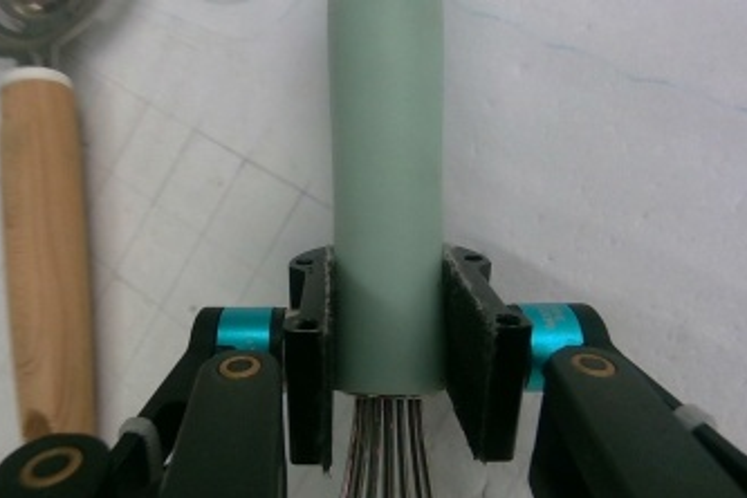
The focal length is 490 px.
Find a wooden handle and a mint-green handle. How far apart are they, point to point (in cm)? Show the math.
Wooden handle: pixel (41, 169), depth ~ 12.9 cm
Mint-green handle: pixel (384, 32), depth ~ 8.9 cm
Gap across the image ~ 8.9 cm
Depth gap = 12.9 - 8.9 = 4.0 cm
Total distance = sqrt(gap across the image**2 + depth gap**2) = sqrt(8.9**2 + 4.0**2) = 9.8 cm
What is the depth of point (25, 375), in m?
0.12
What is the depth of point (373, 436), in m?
0.09
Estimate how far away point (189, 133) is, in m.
0.14
